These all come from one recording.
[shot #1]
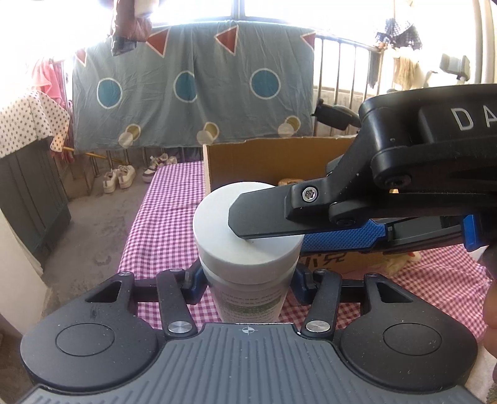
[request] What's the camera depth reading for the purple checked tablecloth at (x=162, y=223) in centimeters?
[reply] 36
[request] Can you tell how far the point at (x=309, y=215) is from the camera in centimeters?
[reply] 7
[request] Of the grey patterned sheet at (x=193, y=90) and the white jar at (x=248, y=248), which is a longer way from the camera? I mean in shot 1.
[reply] grey patterned sheet
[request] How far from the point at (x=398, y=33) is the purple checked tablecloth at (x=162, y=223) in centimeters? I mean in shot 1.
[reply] 161
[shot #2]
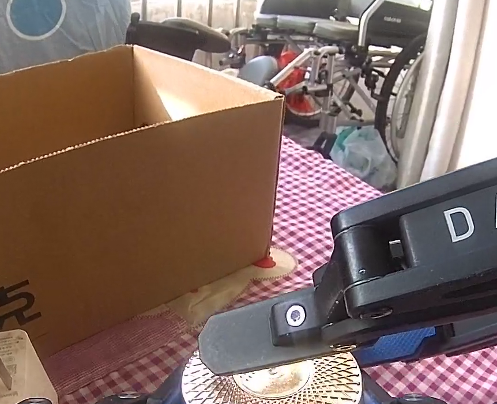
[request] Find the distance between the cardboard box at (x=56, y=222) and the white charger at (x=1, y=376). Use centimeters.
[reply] 7
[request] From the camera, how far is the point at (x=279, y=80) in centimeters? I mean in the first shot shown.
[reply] 136
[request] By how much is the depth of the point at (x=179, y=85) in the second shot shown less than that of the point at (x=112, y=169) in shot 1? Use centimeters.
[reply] 106
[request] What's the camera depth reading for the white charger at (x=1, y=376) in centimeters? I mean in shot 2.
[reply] 14
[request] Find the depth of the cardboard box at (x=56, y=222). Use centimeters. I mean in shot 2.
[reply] 17
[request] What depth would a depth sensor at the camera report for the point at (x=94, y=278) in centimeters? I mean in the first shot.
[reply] 76
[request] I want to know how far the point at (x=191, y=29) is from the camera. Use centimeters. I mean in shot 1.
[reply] 108
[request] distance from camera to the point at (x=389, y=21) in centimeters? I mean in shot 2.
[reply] 113
